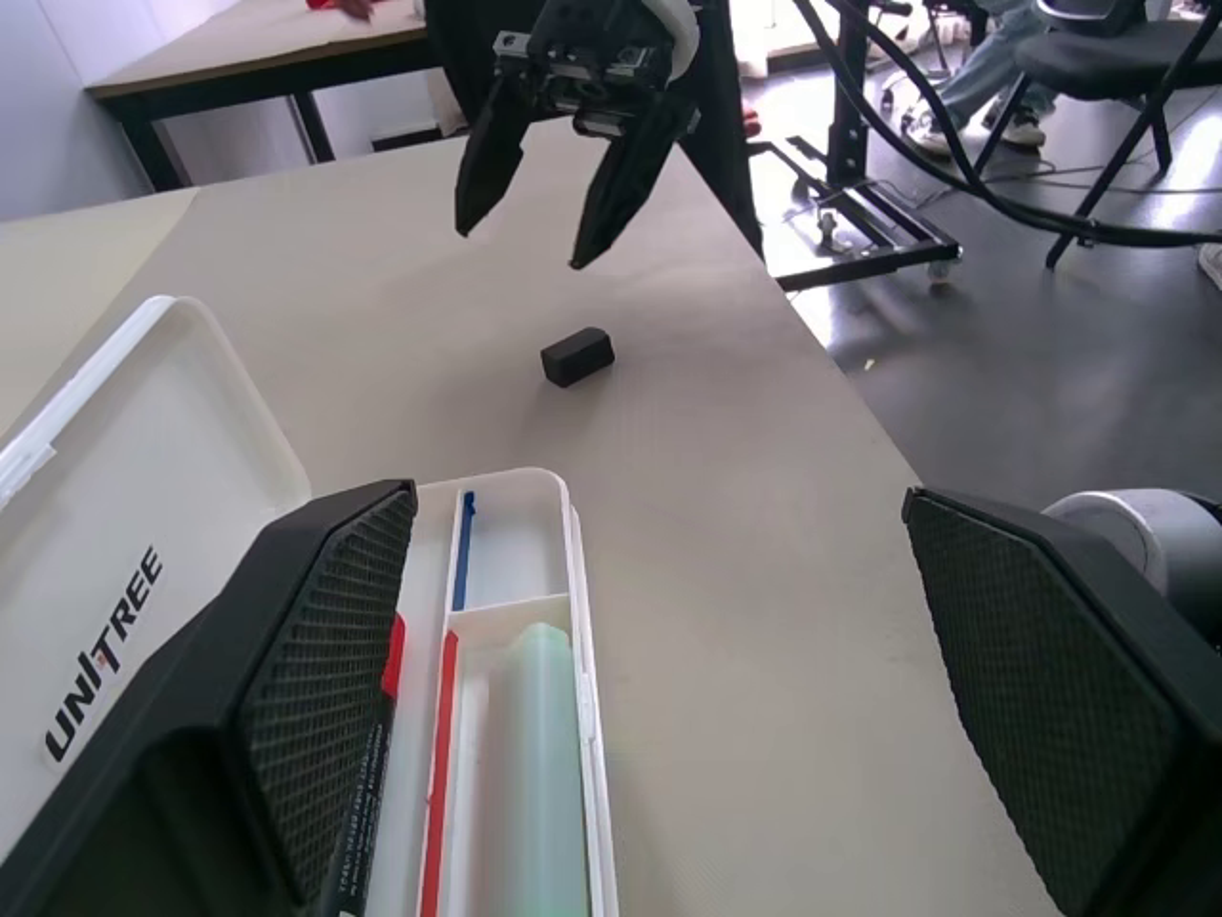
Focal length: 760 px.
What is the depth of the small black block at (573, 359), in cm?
34.8
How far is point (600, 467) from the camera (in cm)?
28.9
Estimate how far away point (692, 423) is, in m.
0.305
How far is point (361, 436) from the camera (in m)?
0.328
